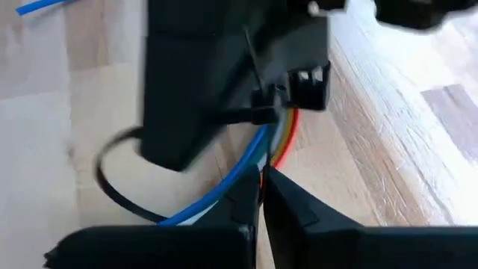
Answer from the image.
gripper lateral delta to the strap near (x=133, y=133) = left by 8.2 centimetres
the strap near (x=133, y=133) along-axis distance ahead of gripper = 5.6 centimetres
